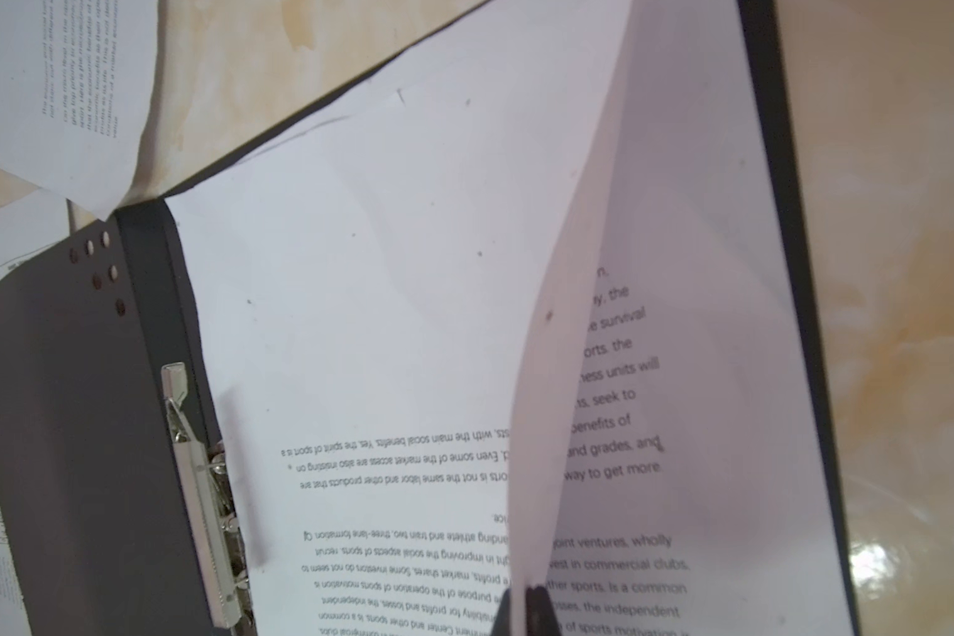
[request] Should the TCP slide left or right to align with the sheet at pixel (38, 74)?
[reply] left
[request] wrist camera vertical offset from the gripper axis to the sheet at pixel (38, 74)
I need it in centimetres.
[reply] up 11.7
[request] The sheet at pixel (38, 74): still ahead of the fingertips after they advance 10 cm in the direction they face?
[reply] yep
